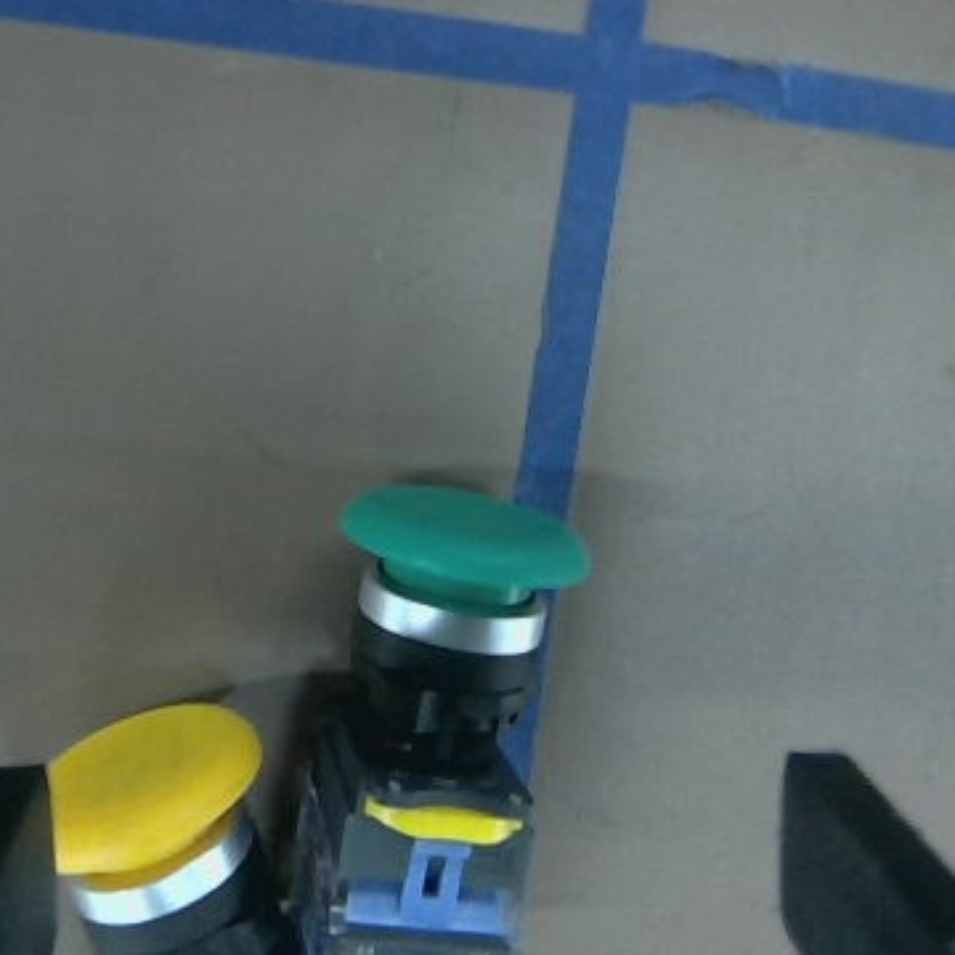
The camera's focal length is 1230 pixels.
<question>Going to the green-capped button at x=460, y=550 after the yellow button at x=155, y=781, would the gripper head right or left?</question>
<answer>Right.</answer>
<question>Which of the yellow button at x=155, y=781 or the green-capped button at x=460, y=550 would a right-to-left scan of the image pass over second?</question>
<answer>The yellow button.</answer>
